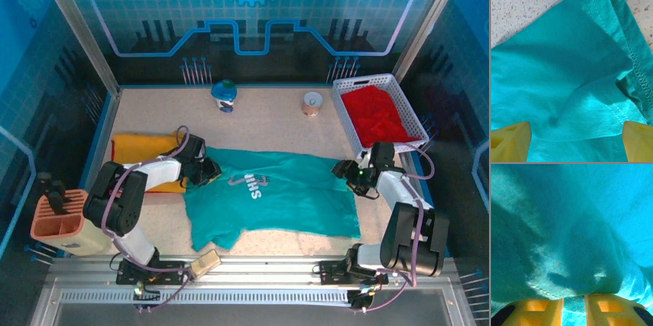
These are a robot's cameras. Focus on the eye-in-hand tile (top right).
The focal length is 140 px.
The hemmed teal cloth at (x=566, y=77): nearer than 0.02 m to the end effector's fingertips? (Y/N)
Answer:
N.
